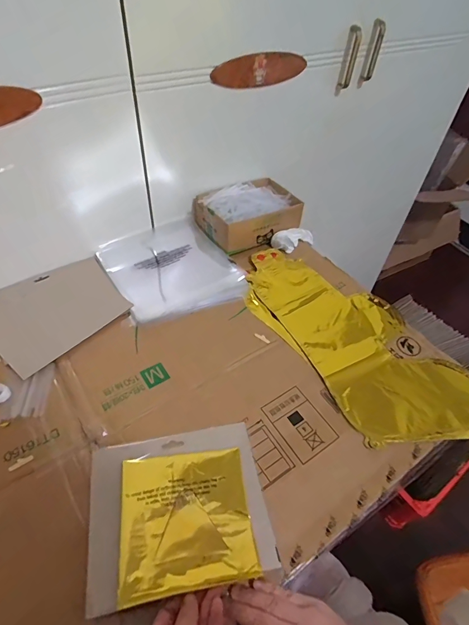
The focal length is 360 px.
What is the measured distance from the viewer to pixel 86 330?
69.2 cm

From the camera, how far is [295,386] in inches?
21.04

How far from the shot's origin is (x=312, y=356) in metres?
0.570

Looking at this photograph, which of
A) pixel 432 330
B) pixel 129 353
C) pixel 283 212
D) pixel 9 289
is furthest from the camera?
pixel 432 330

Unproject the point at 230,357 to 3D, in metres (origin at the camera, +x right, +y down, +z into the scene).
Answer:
(-0.006, 0.070, 0.561)

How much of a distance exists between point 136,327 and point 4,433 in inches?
8.84

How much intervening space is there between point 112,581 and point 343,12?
95.5cm

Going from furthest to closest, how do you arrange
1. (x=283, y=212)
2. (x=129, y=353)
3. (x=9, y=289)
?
(x=283, y=212), (x=9, y=289), (x=129, y=353)

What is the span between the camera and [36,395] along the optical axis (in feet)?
1.625

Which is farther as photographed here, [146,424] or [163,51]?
[163,51]

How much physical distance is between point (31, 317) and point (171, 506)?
428 millimetres

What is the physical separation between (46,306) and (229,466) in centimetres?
44.5

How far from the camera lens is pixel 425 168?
122.2cm

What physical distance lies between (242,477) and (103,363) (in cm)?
26.2

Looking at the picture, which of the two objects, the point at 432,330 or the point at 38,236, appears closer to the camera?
the point at 38,236

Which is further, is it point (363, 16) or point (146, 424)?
point (363, 16)

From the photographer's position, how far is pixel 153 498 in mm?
411

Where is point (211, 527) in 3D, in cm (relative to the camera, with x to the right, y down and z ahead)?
(-2.5, 23.5, 39.7)

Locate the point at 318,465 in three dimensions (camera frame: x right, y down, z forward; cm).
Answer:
(10.7, 19.5, 46.3)

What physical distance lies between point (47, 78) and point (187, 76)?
228 mm

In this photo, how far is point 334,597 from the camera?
478 millimetres

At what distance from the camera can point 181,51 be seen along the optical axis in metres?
0.563

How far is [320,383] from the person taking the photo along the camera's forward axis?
0.540 metres
